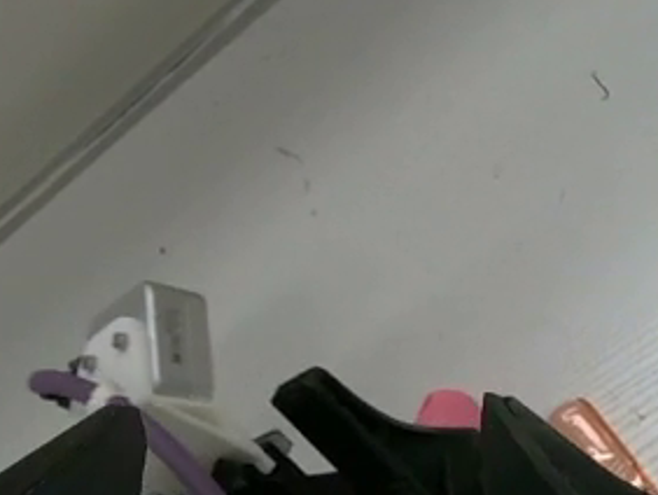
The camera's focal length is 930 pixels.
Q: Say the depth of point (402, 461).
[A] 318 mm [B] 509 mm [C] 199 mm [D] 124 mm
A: [A]
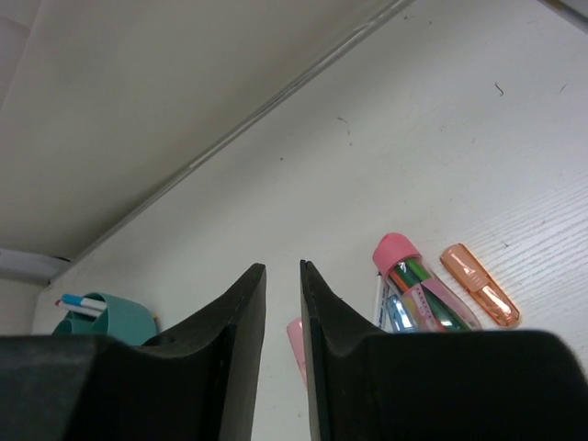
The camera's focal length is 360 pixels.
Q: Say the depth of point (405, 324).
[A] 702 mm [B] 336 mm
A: [B]
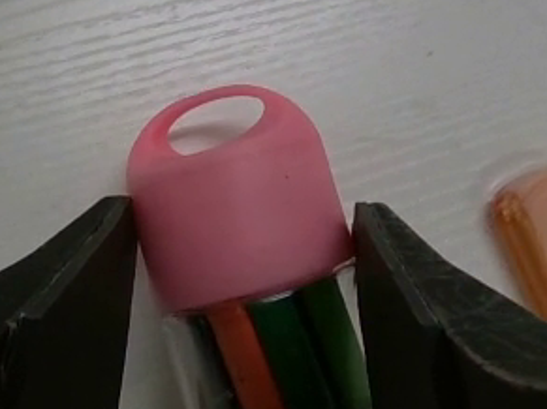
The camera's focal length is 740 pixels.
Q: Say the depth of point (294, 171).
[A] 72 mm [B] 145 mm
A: [B]
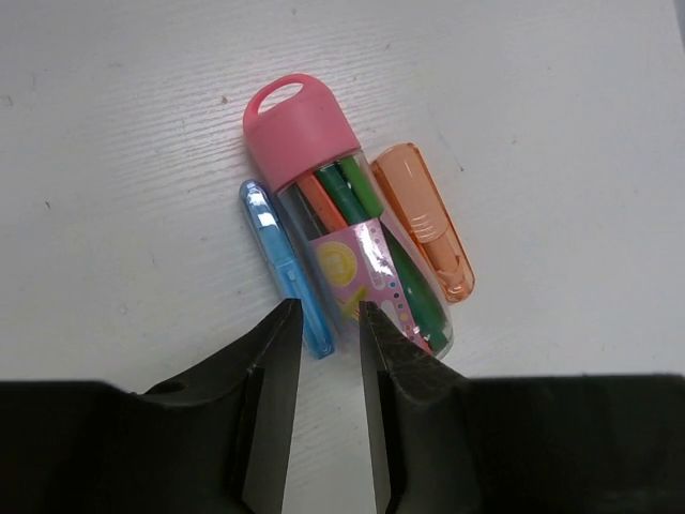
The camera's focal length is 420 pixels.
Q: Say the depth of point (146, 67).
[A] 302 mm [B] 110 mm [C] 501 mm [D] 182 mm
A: [D]
